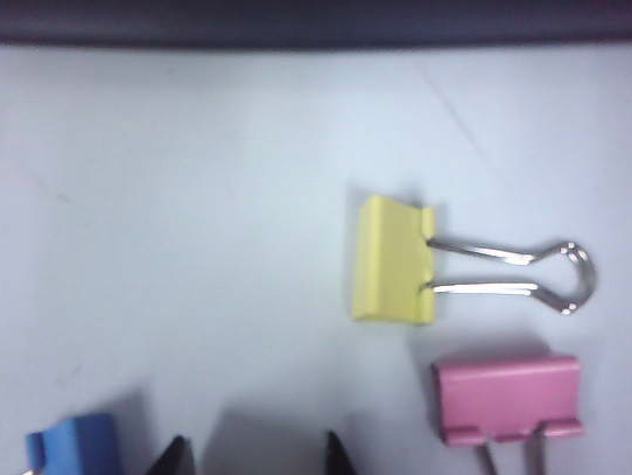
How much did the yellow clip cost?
Can't tell from the photo
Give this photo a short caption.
Colorful binder clips on a pale surface
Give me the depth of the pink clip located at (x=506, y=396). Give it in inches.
Around 3.7 in.
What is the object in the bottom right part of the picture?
A pink binder clip
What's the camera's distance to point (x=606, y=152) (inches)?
Roughly 4.3 in from the viewpoint.
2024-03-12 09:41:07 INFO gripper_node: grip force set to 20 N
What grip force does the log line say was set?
The log line says the grip force was set to 20 N.
